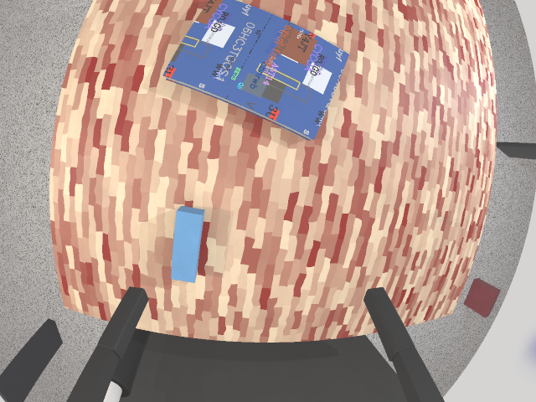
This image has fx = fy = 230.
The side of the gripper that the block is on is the left.
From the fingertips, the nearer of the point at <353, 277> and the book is the book.
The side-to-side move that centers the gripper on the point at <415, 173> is 10.7 inches to the right.
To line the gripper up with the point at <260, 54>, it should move 0.1 inches to the right and 5.9 inches up.
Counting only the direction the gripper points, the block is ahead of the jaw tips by 6.5 inches.
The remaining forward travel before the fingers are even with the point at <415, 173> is 10.5 inches.
